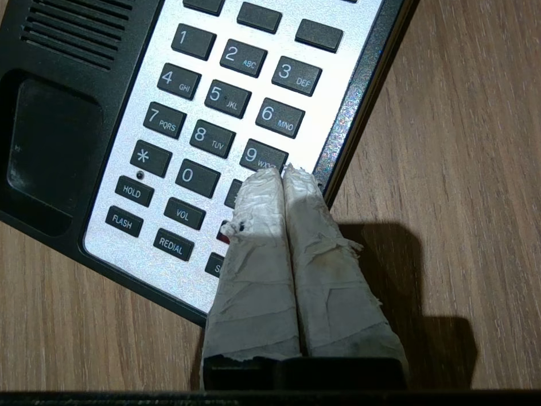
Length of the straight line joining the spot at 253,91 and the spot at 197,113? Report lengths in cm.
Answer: ~2.1 centimeters
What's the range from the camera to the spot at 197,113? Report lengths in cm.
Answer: ~12.7 centimeters
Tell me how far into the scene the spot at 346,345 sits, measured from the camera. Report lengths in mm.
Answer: ~69 millimeters
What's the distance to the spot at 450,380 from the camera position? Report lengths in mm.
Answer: ~149 millimeters
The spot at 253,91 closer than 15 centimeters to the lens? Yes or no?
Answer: Yes
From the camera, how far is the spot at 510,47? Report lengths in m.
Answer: ~0.156 meters
